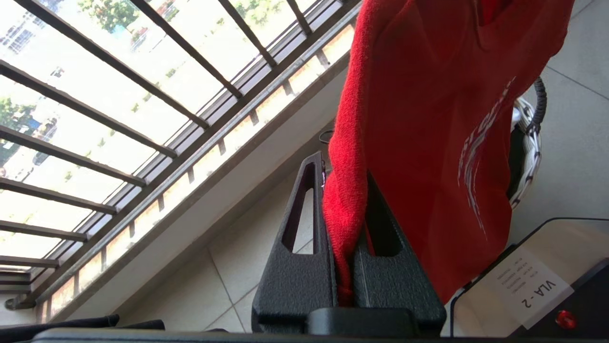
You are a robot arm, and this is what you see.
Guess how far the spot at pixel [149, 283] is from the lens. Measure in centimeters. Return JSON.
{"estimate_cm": 112.8}

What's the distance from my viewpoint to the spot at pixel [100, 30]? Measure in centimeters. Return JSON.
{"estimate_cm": 60.4}

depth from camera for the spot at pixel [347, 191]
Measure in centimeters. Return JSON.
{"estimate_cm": 8.3}

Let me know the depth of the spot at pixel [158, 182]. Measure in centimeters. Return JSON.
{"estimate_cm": 91.2}

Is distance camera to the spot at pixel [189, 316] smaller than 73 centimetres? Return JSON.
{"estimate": false}

